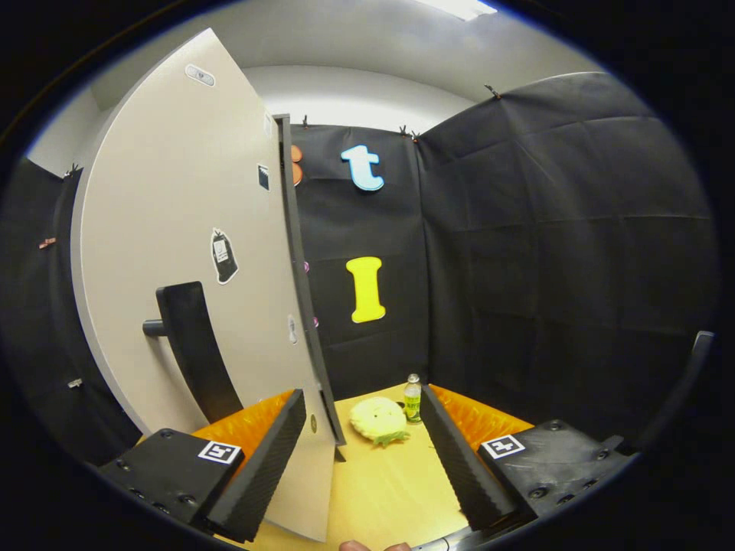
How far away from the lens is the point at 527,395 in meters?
0.70

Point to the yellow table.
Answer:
[385,490]

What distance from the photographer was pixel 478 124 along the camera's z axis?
0.75 meters

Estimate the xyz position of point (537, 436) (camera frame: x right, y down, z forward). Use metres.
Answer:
(0.067, 0.070, 0.059)

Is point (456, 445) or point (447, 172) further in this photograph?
point (447, 172)

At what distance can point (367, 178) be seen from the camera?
101.9 centimetres

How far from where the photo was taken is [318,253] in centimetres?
95.9

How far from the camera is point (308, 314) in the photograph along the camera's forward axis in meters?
0.42

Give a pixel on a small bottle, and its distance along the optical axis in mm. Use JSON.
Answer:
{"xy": [413, 399], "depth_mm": 618}

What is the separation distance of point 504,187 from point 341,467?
111.1 cm

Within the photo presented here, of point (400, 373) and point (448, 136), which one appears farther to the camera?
point (400, 373)

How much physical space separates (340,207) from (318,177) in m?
0.18

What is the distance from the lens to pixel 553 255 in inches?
24.38

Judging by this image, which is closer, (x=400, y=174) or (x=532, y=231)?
(x=532, y=231)

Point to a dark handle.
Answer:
(195, 347)

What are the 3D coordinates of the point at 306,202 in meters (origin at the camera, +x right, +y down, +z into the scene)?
(-0.237, -0.332, 0.932)

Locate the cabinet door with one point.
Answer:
[186,253]

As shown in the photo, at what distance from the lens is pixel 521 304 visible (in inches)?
29.68

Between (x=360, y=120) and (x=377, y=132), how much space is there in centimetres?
12.1

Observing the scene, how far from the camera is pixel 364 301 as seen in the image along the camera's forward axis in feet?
3.40

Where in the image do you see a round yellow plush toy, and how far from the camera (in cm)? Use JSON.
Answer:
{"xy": [379, 419], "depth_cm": 58.6}

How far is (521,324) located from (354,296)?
0.66m
